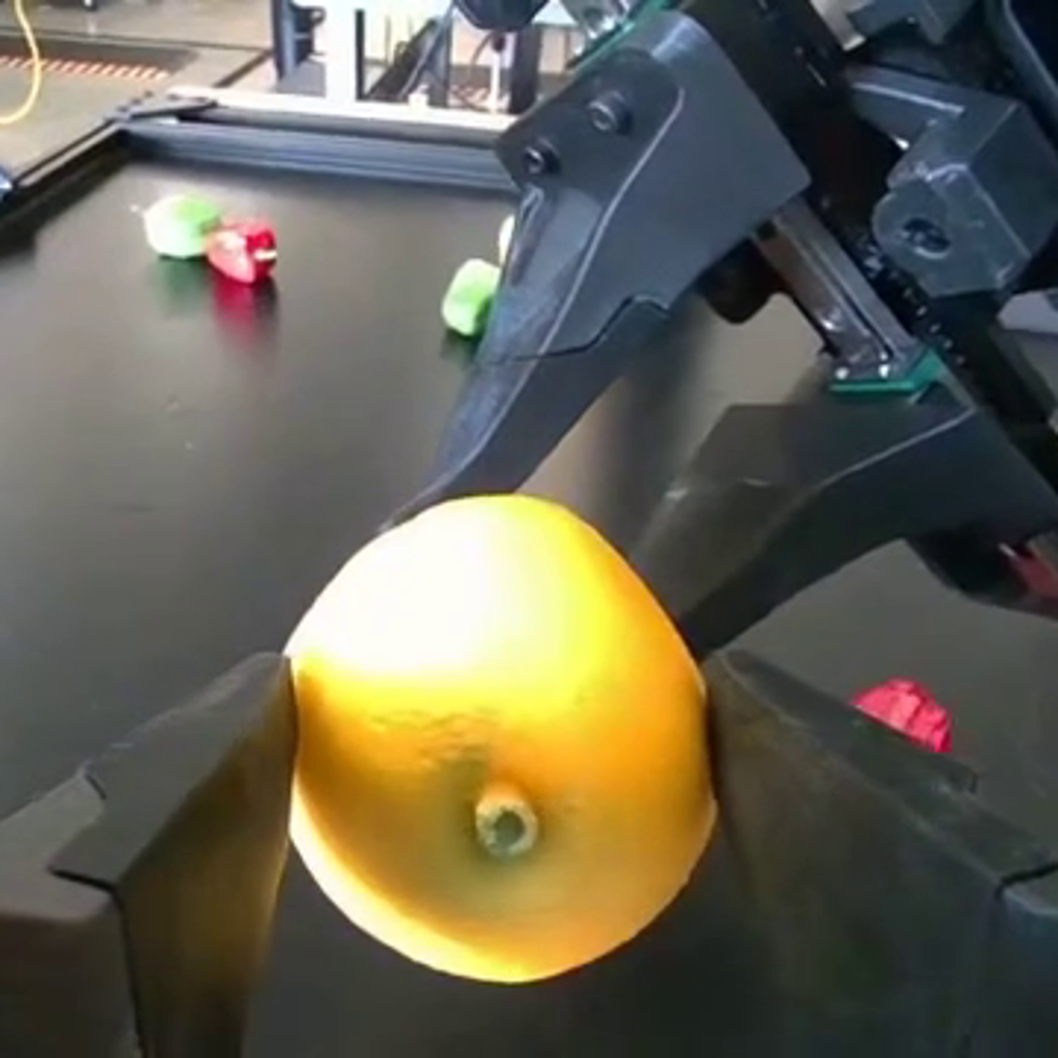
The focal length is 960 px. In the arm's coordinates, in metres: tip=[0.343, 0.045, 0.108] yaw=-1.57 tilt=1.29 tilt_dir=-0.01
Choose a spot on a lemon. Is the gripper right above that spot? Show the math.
Lemon: at (504, 739)
Where the gripper would land: below the image
Offset right in the image ≈ -0.002 m
Offset up in the image ≈ -0.012 m, after correcting for the viewing angle (in raw pixels, the point is above the landing spot)
Image right, in the arm's axes = (cos(yaw), sin(yaw)) = (cos(-1.57), sin(-1.57)) = (0.001, -1.000)
Image up, in the arm's axes = (-sin(yaw), cos(yaw)) = (1.000, 0.001)
Move = offset right × image right + offset up × image up = -0.002 × (0.001, -1.000) + (-0.012) × (1.000, 0.001) = (-0.012, 0.002) m
Goal = tip + move = (0.343, 0.045) + (-0.012, 0.002) = (0.331, 0.047) m
Distance to move = √((-0.012)² + 0.002²) = 0.012 m
Lined up (within 0.02 m)? 0.012 < 0.02, so yes
